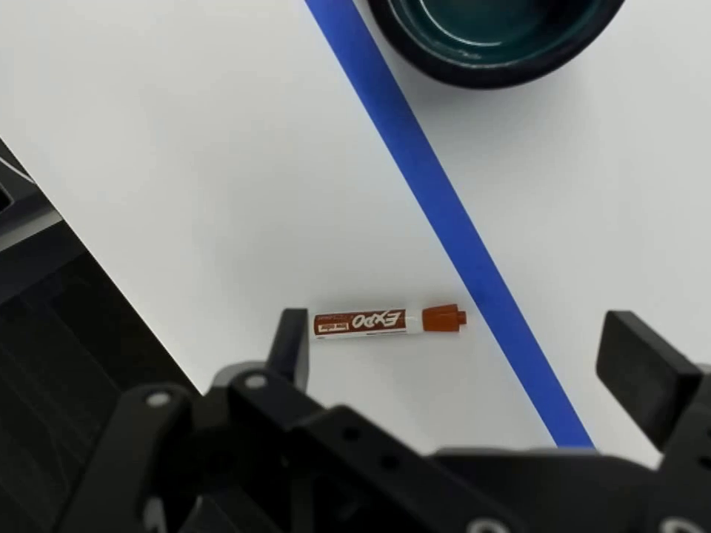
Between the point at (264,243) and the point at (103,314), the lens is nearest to the point at (264,243).
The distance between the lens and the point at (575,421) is 15.5 inches.
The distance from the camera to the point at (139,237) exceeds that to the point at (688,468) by 12.3 inches.
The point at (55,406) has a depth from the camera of 57.9 inches.
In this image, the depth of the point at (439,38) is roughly 10.8 inches.
